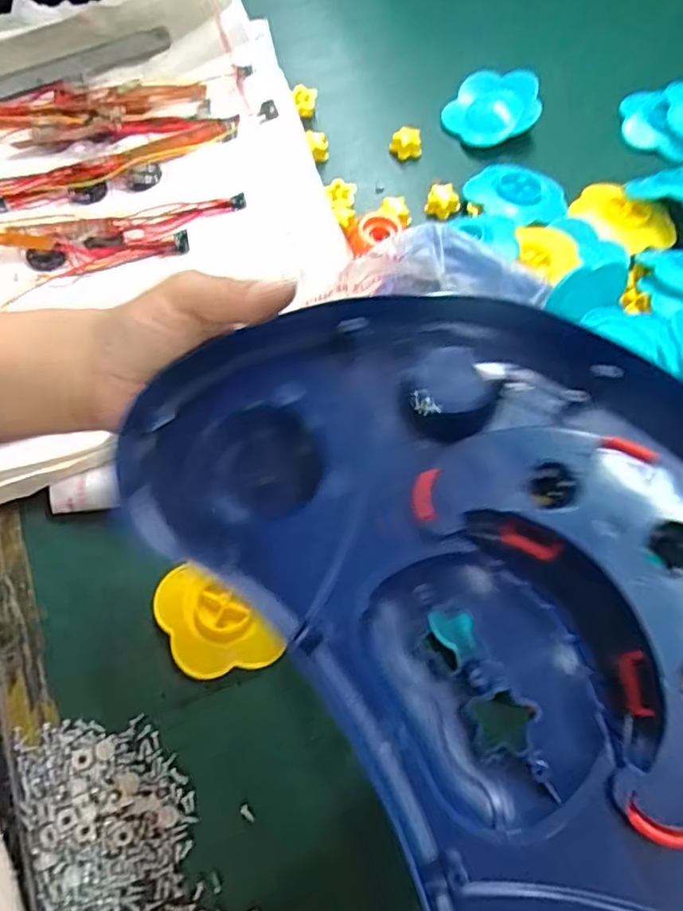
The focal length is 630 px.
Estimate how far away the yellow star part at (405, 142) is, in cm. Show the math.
Edge pixels: (405, 125), (405, 162)
Physical span ~ 3.0 cm
Span in the image = 162 - 125 = 37 px
Distance from the camera = focal length * physical span / span in the image = 630 * 3.0 / 37 = 51.1 cm
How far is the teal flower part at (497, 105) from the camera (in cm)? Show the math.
Edge pixels: (442, 109), (542, 109)
Physical span ~ 8.5 cm
Span in the image = 542 - 442 = 100 px
Distance from the camera = focal length * physical span / span in the image = 630 * 8.5 / 100 = 53.5 cm
